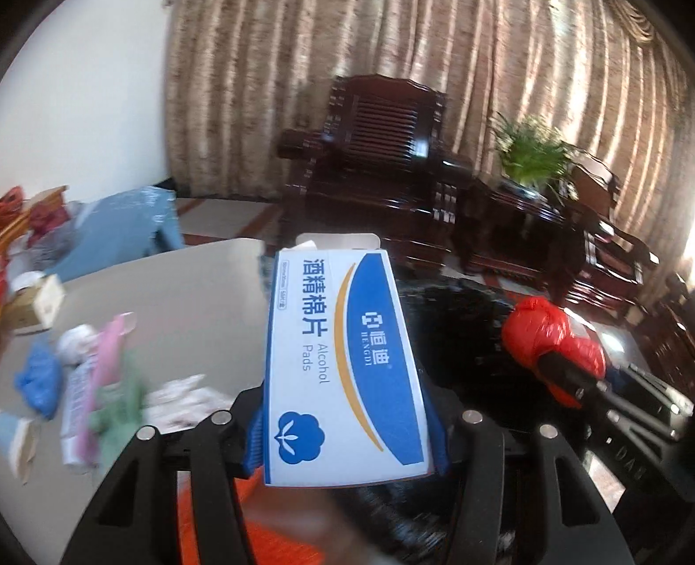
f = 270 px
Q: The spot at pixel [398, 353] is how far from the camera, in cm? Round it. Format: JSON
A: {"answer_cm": 10}
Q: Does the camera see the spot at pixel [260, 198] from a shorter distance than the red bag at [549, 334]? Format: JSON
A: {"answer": false}
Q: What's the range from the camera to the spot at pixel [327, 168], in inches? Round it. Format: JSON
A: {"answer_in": 58}
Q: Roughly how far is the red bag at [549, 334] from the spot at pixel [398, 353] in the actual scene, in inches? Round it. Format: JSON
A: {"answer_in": 4}
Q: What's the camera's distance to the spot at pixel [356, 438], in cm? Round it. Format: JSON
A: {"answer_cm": 7}
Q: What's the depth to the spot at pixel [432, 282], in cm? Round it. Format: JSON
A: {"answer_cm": 35}
